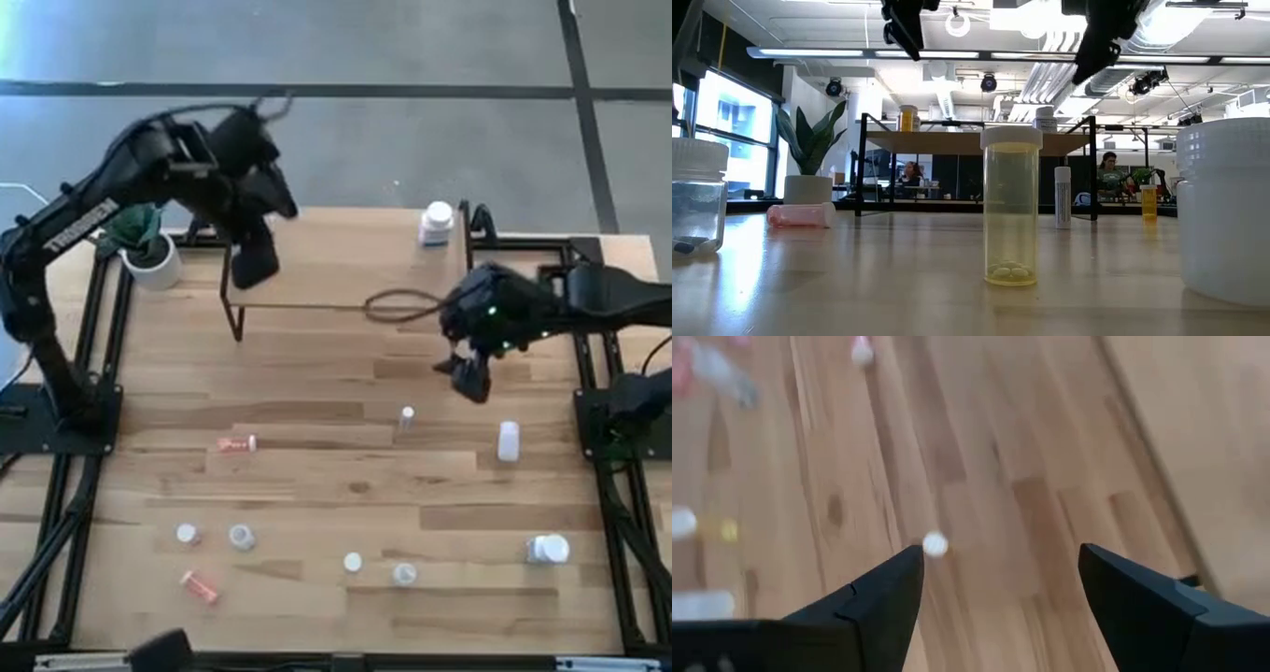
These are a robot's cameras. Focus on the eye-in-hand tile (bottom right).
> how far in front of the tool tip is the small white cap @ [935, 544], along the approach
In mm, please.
Roughly 190 millimeters.
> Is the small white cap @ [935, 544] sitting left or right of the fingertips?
Left.
